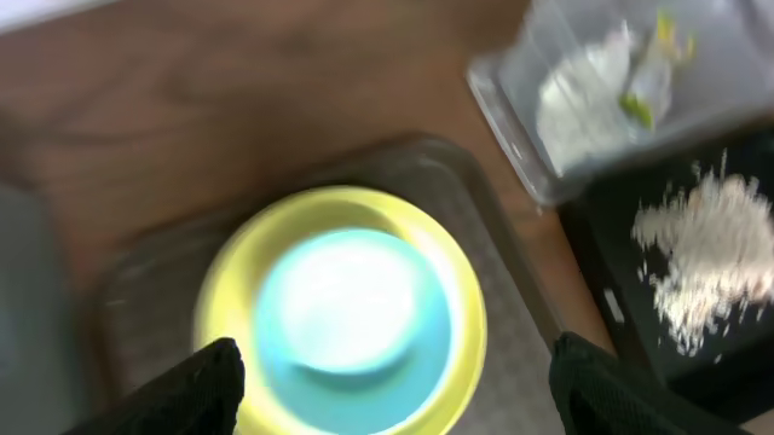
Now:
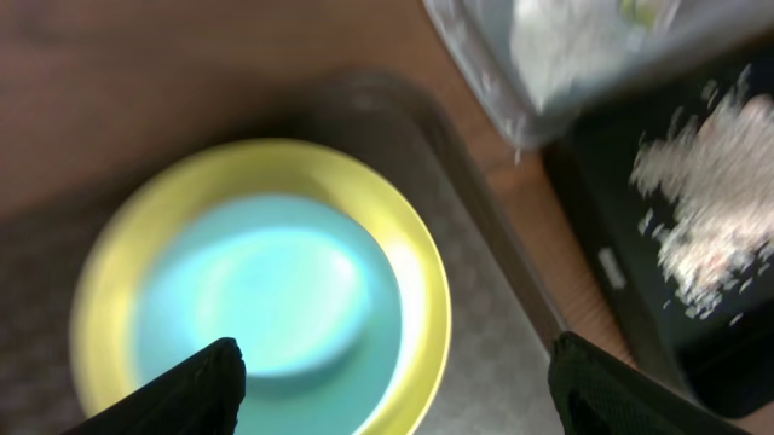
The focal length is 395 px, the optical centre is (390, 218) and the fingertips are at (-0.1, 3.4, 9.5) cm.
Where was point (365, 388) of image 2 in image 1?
[413, 389]
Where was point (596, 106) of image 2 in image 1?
[605, 175]
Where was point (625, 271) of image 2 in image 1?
[625, 309]
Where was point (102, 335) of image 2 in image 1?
[216, 331]
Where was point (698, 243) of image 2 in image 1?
[687, 291]
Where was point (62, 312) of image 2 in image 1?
[185, 311]
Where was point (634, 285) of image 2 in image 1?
[631, 320]
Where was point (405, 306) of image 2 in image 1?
[450, 324]
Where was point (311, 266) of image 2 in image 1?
[378, 288]
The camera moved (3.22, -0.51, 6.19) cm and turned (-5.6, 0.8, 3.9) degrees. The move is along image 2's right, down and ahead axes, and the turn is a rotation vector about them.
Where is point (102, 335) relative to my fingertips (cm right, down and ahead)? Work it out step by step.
Match in image 1: (216, 331)
Lens distortion: small
Corrected for the turn = (216, 331) rotated by (5.6, -0.8, -3.9) degrees = (220, 302)
Shift in x = 220 - 102 = 118 px
Pixels from centre = 220 - 390 = -170 px
Depth = (focal length * move right - pixels from centre * move ahead) / shift = (395 * 3.22 - (-170) * 6.19) / 118 = (1271.9 - (-1052.3)) / 118 = 2324.2 / 118 = 19.7 cm
Right of the camera: about -14.6 cm
Down from the camera: about 5.9 cm
Offset = (right, down, depth) - fingertips = (-14.6, 5.9, 19.7) - (-0.1, 3.4, 9.5) = (-14.5, 2.5, 10.2) cm
Would closing now pinch that exact spot? no
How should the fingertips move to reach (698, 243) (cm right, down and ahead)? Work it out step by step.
Match in image 1: (687, 291)
Lens distortion: small
Corrected for the turn = (687, 291) rotated by (5.6, -0.8, -3.9) degrees = (678, 231)
Shift in x = 678 - 698 = -20 px
Pixels from centre = 678 - 390 = 288 px
Depth = (focal length * move right - pixels from centre * move ahead) / shift = (395 * 3.22 - 288 * 6.19) / (-20) = (1271.9 - 1782.72) / (-20) = -510.82 / (-20) = 25.5 cm
Right of the camera: about 20.2 cm
Down from the camera: about 1.7 cm
Offset = (right, down, depth) - fingertips = (20.2, 1.7, 25.5) - (-0.1, 3.4, 9.5) = (20.3, -1.7, 16.0) cm
Would closing now pinch that exact spot? no
